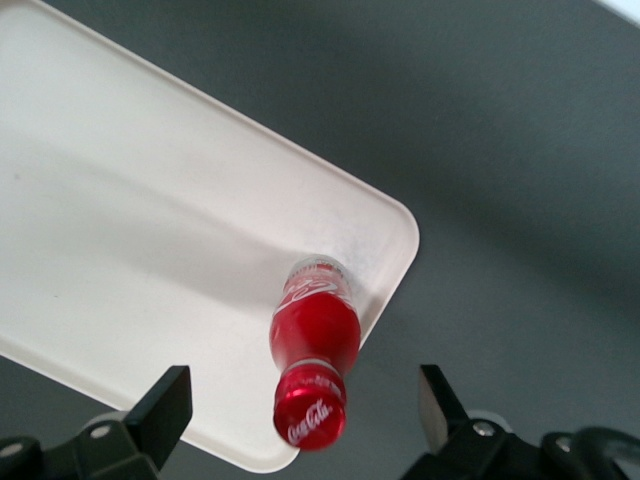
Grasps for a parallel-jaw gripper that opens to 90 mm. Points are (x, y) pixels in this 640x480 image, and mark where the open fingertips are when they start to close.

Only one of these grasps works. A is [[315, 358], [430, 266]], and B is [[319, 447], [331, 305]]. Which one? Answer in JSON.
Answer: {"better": "B", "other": "finger_hits_object"}

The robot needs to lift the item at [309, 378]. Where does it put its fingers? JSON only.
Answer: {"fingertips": [[237, 362], [383, 366]]}

